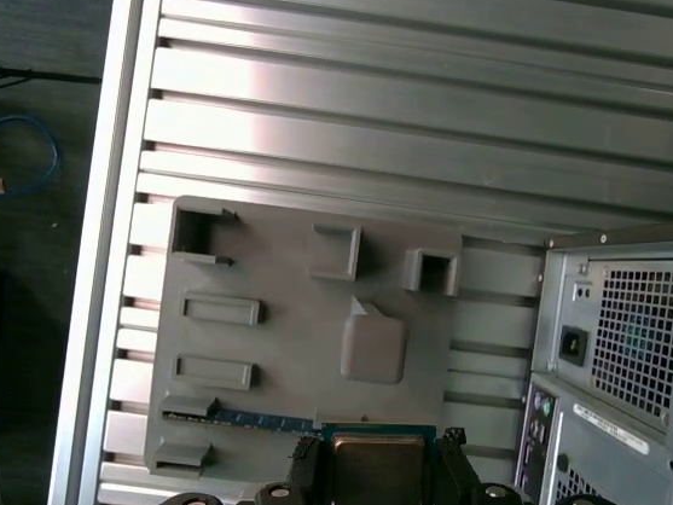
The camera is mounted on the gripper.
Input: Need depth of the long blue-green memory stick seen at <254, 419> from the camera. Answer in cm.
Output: Roughly 34.4 cm from the viewpoint.
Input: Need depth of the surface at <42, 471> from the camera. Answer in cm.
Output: Roughly 119.4 cm from the viewpoint.
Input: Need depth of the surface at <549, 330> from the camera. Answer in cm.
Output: Roughly 35.1 cm from the viewpoint.
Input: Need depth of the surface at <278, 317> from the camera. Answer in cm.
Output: Roughly 35.8 cm from the viewpoint.
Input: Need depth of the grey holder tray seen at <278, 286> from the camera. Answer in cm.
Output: Roughly 35.9 cm from the viewpoint.
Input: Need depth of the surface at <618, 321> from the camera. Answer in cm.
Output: Roughly 27.6 cm from the viewpoint.
